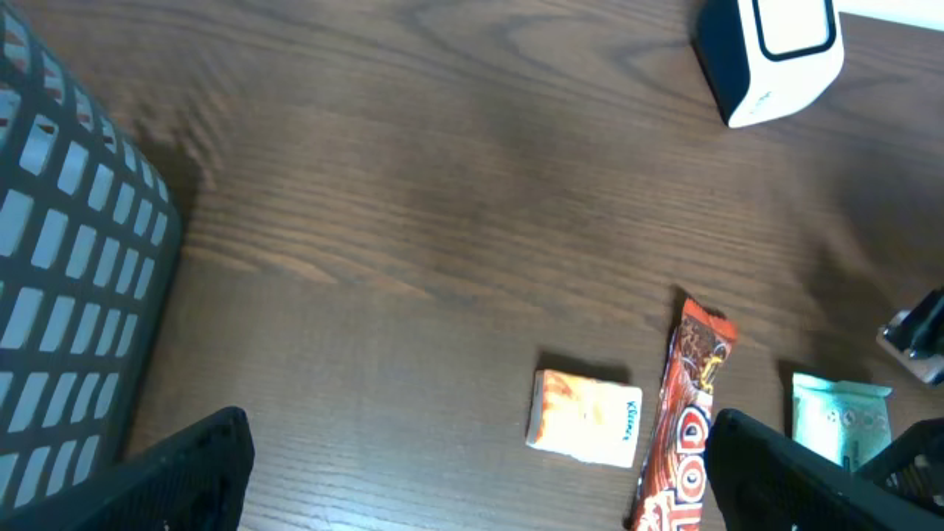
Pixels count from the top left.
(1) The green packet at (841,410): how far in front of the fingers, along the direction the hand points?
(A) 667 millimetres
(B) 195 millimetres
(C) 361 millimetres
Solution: B
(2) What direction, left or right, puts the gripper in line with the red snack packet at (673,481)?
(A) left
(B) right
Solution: B
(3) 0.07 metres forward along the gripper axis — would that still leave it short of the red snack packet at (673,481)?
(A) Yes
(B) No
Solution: A
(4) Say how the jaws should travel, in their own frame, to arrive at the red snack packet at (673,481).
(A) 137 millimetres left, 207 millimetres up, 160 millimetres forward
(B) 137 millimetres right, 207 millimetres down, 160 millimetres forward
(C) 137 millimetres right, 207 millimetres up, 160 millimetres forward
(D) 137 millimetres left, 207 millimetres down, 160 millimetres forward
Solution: B
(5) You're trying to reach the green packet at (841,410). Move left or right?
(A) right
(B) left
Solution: A
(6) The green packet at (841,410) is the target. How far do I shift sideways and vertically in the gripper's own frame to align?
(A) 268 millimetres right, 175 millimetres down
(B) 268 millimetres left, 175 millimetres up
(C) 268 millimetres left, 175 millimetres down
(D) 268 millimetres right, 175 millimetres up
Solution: A
